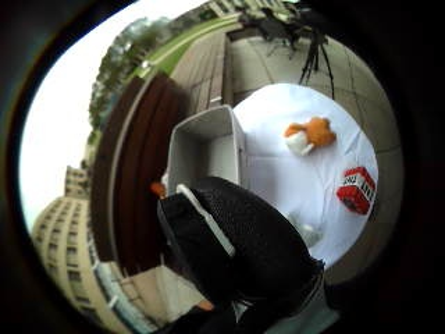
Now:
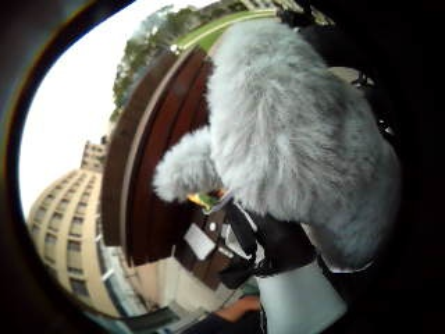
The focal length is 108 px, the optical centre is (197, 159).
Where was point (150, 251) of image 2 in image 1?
[141, 260]
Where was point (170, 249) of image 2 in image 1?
[159, 258]
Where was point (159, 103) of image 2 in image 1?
[129, 129]
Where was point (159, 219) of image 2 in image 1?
[143, 229]
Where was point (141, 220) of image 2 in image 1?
[127, 231]
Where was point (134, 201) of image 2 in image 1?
[118, 214]
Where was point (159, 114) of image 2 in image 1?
[130, 139]
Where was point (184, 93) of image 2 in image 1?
[149, 118]
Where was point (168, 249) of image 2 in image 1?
[158, 259]
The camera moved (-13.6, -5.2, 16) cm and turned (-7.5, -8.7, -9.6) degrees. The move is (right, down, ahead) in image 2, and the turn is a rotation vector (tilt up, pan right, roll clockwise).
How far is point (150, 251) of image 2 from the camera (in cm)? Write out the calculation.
Same point in image 1: (141, 260)
Lens distortion: too large to triangulate
Depth ≈ 73.0 cm
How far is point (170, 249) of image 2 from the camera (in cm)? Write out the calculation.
Same point in image 1: (159, 258)
Lens distortion: too large to triangulate
Depth ≈ 85.4 cm
